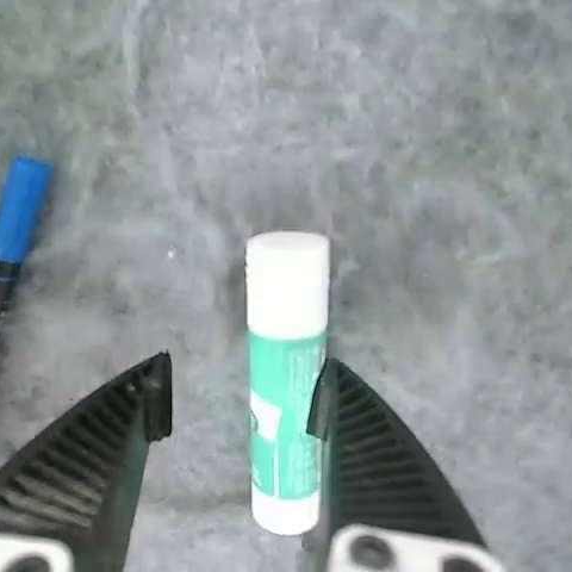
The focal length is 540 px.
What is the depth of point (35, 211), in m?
0.137
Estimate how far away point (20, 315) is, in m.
0.150
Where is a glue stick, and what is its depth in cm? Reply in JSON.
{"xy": [286, 262], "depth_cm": 12.5}
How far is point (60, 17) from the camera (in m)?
0.134
